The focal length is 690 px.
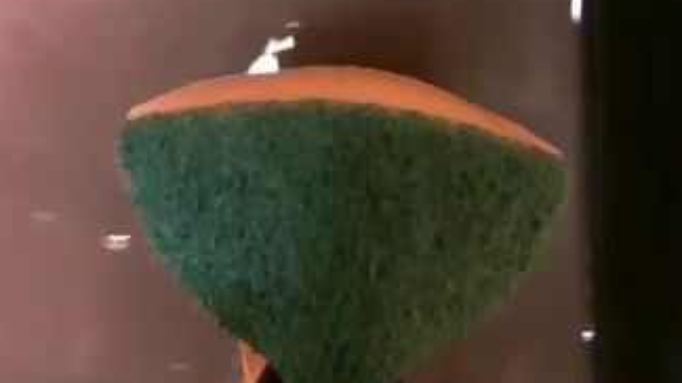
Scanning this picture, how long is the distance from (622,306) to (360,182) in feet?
0.335

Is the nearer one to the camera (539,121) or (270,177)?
(270,177)

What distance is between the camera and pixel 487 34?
14.2 cm

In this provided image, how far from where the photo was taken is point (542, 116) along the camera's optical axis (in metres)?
0.146

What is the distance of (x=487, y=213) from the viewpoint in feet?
0.253

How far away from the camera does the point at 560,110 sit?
146mm

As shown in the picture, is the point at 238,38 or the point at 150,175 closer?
the point at 150,175

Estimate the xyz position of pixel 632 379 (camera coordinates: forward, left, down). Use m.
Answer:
(0.154, -0.064, 0.041)

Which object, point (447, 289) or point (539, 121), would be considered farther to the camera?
point (539, 121)

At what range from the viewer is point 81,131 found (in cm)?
15.0

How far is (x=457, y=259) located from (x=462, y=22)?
0.079 m

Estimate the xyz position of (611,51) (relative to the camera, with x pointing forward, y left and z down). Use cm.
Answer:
(14.1, -5.6, -2.9)

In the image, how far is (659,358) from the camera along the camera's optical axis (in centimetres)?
14.7

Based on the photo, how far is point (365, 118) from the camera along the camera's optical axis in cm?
7.3

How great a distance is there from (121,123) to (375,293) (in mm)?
95

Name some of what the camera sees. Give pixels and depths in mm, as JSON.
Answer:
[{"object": "green-and-orange sponge", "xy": [344, 240], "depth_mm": 74}]

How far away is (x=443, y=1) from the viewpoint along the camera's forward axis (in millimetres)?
141

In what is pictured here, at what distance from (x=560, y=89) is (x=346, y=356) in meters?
0.092
